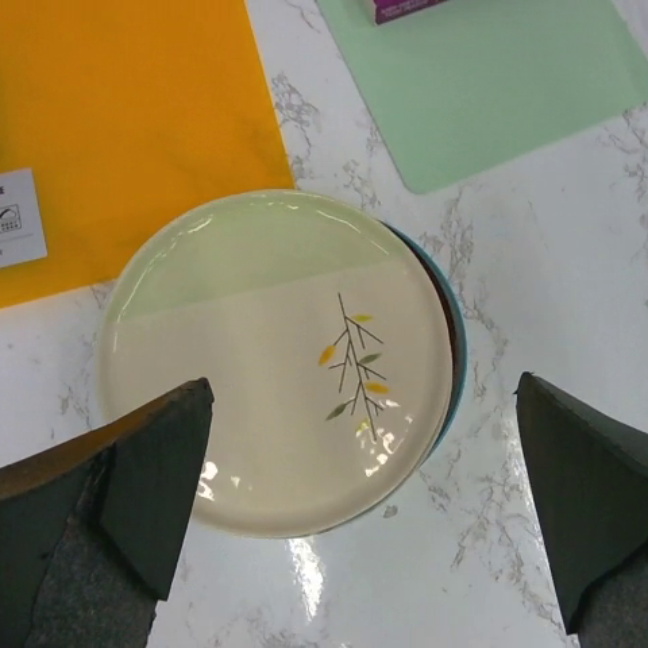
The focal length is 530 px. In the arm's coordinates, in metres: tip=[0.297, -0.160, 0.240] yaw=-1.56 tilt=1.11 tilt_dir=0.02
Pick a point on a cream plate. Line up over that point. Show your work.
Cream plate: pixel (281, 296)
Where the gripper would land: (369, 423)
Offset right in the picture: about -0.055 m
Offset up in the picture: about 0.080 m
Picture right, in the arm's axes = (cos(yaw), sin(yaw)) = (cos(-1.56), sin(-1.56)) = (0.011, -1.000)
Picture up, in the arm's axes = (-sin(yaw), cos(yaw)) = (1.000, 0.011)
Move = offset right * picture right + offset up * picture up = -0.055 * (0.011, -1.000) + 0.080 * (1.000, 0.011) = (0.079, 0.056) m
Goal = tip + move = (0.297, -0.160) + (0.079, 0.056) = (0.376, -0.104) m
Length of the move = sqrt(0.079^2 + 0.056^2) = 0.097 m
Lined up to begin with (within 0.02 m)? 0.097 >= 0.02, so no
